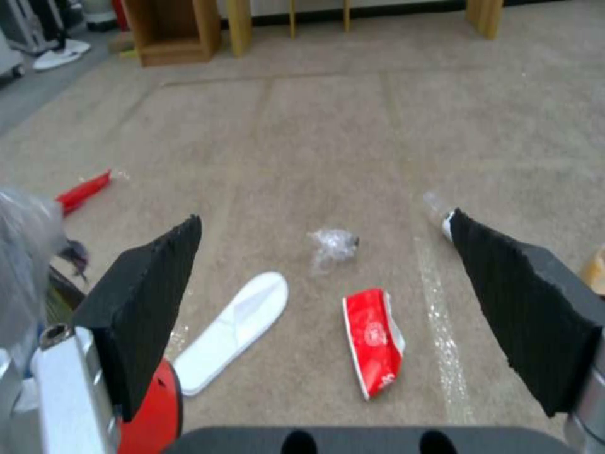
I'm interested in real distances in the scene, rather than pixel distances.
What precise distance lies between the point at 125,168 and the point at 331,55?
104.9 cm

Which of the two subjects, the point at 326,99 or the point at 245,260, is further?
the point at 326,99

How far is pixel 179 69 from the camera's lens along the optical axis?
1656mm

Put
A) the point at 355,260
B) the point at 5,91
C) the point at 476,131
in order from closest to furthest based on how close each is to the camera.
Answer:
the point at 355,260, the point at 476,131, the point at 5,91

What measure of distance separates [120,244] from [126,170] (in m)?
0.324

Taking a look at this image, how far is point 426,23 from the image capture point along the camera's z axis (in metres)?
1.757

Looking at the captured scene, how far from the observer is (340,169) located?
0.969m

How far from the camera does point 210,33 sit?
5.626ft

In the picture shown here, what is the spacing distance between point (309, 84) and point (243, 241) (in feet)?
2.598

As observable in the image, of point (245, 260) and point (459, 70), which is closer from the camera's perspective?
point (245, 260)

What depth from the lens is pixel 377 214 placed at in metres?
0.828

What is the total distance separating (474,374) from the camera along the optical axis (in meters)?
0.552

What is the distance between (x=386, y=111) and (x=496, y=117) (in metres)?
0.375

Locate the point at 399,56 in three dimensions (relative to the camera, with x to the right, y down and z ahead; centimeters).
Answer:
(46.1, -62.6, 149.2)

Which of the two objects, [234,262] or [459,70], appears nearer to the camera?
[234,262]

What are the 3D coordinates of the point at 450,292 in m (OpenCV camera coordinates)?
(0.313, 0.104, 0.660)

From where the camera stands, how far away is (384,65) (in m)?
1.443

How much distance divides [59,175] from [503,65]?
1.800 m

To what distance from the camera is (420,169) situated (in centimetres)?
93.2

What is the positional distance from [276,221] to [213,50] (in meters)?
1.262

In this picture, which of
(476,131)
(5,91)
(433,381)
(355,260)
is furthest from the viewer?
(5,91)

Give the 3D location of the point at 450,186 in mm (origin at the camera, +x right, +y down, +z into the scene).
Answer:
(415, -89, 871)

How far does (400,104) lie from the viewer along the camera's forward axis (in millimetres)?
1196
